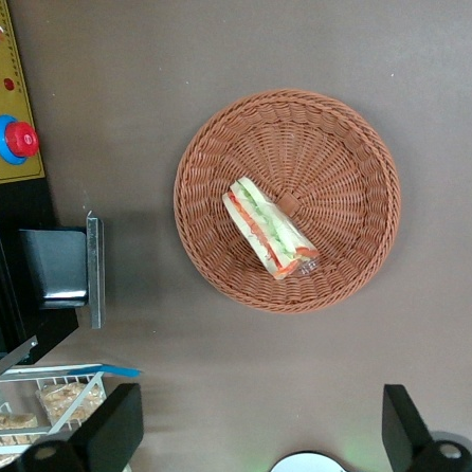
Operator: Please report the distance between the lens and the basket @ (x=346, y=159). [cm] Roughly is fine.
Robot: approx. 55 cm
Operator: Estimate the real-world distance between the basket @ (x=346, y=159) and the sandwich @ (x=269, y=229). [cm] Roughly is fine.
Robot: approx. 15 cm
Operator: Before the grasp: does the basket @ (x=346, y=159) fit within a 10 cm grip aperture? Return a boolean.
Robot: false
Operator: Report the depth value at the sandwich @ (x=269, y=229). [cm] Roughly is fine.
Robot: approx. 51 cm
